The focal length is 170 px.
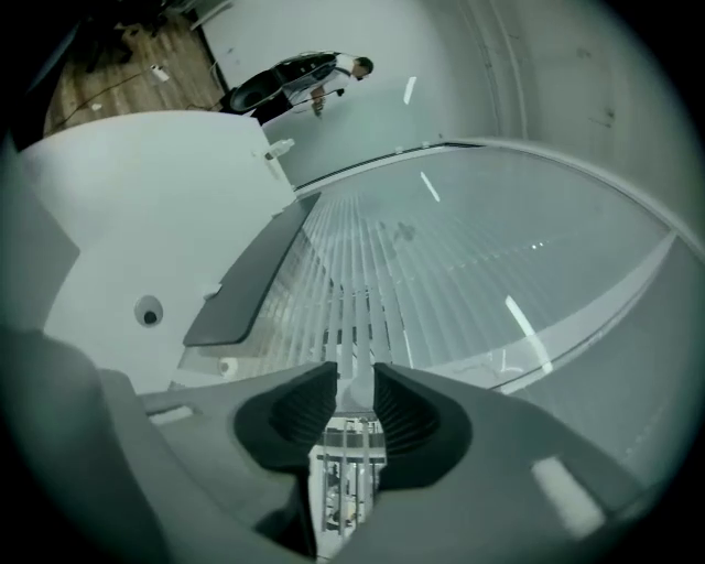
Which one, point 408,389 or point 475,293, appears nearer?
point 408,389

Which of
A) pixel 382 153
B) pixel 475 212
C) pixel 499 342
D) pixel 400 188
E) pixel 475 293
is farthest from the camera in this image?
pixel 382 153

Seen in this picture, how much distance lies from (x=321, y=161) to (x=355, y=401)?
2.20m

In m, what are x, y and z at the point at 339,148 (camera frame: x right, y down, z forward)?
(-0.155, -1.503, 1.615)

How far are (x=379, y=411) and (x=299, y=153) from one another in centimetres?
230.1

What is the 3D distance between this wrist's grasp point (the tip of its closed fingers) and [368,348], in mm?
102

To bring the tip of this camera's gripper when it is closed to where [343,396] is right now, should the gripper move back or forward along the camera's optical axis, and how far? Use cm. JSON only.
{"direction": "forward", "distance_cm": 3.9}

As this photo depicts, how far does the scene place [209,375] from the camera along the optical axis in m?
0.20

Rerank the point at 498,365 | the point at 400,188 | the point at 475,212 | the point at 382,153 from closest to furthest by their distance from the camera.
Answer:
the point at 498,365 → the point at 475,212 → the point at 400,188 → the point at 382,153

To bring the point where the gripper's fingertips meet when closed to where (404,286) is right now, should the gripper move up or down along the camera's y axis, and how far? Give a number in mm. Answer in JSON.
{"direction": "up", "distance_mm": 41}

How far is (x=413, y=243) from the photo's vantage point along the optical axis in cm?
32.9

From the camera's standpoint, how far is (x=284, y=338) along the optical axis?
248 millimetres

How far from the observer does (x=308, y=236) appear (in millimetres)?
518

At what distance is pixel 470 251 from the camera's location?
0.27 metres

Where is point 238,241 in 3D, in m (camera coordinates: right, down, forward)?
(-0.396, -0.130, 0.501)

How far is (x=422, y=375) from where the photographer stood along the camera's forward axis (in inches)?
3.34

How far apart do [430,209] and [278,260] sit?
0.41m

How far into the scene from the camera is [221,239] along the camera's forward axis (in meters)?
0.43

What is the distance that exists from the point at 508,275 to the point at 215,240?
2.277 ft

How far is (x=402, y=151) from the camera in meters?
1.61

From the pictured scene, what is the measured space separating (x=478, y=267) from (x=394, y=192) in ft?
1.51

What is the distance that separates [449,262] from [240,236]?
2.073ft

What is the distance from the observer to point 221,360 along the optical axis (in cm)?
23.3

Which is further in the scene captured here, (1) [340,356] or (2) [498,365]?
(1) [340,356]

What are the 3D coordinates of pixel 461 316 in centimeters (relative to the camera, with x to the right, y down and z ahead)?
(14.1, 4.9, 19.3)

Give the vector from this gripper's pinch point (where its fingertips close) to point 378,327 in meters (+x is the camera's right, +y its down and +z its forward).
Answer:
(0.041, 0.013, 0.114)

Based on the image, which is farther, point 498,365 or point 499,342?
point 499,342
